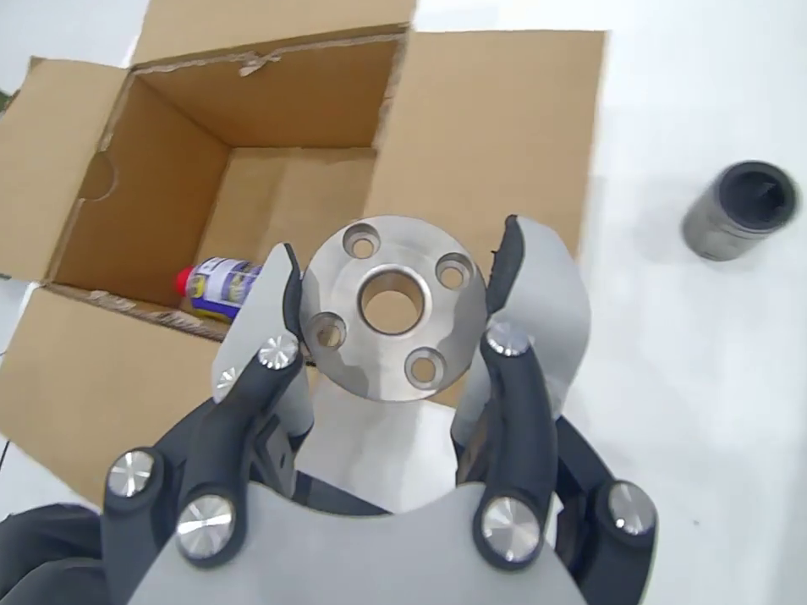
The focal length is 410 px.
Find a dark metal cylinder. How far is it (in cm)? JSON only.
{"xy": [738, 209], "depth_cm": 25.1}
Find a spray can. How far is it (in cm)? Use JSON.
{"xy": [222, 288], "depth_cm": 38.6}
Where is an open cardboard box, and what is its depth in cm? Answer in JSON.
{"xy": [501, 97], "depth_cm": 23.9}
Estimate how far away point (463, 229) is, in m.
0.225
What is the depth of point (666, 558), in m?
0.266
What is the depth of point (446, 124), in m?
0.246
